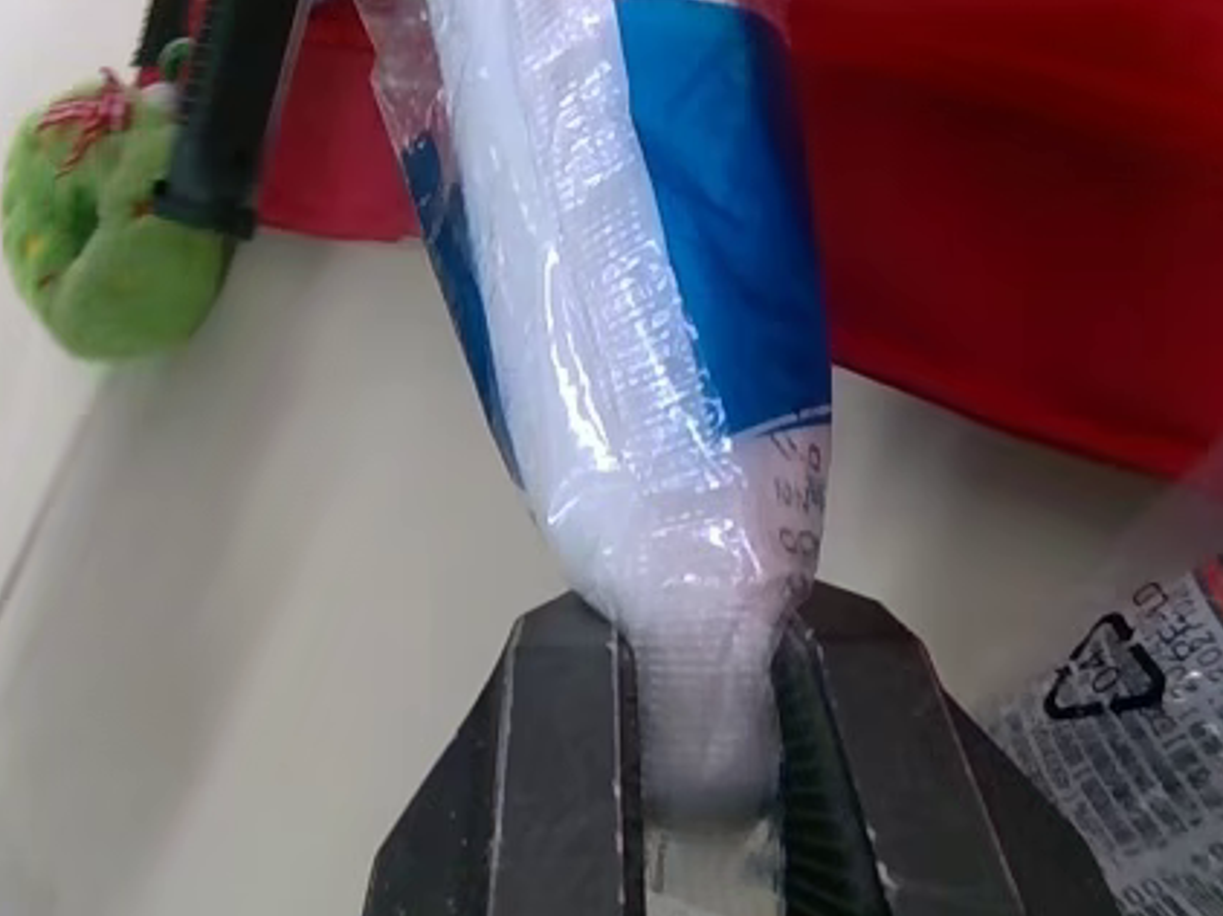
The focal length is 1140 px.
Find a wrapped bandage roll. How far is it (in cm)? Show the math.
Location: (633, 236)
Opposite edges: (475, 382), (822, 278)
Apparent size = sqrt((822 - 475)**2 + (382 - 278)**2) = 362 px
Real size ~ 2.9 cm
Depth = focal length * real size / apparent size = 1140 * 2.9 / 362 = 9.1 cm
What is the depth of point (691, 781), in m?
0.078
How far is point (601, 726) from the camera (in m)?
0.069
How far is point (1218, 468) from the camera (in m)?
0.101
